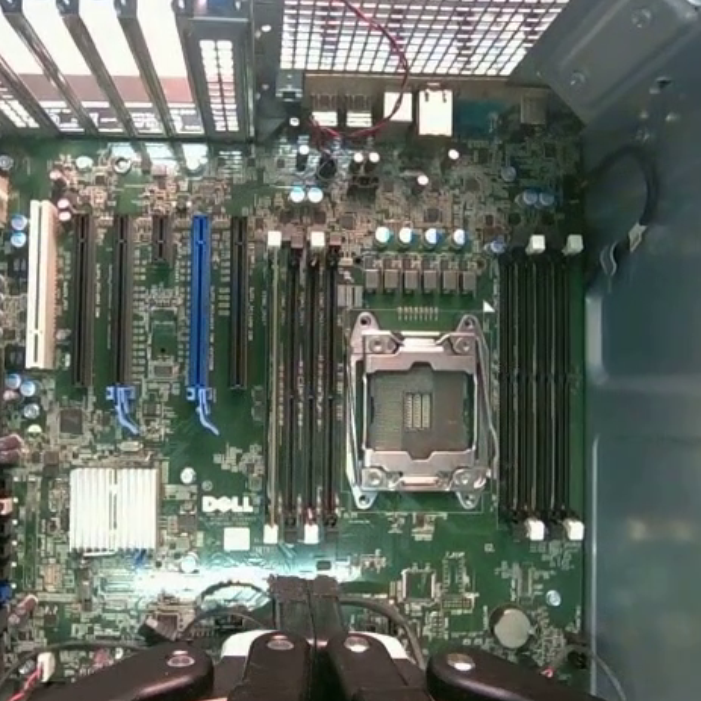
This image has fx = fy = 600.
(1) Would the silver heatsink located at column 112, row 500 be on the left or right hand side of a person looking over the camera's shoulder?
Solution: Left.
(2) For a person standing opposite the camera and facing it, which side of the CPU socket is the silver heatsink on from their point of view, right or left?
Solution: Right.
